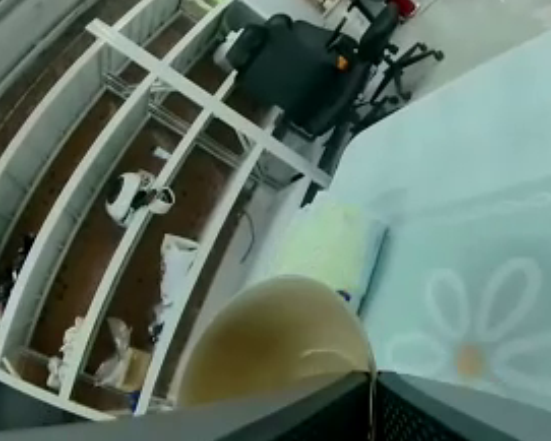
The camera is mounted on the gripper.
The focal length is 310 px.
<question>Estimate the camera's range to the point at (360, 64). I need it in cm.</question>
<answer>I'd estimate 162.2cm.</answer>
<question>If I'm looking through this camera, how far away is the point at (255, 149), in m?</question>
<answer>I'd estimate 2.198m.</answer>
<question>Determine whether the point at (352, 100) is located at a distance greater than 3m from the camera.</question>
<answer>No.</answer>
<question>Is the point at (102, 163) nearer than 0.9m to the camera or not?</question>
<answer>No.</answer>
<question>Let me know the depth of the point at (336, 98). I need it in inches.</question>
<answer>Maybe 66.5in.</answer>
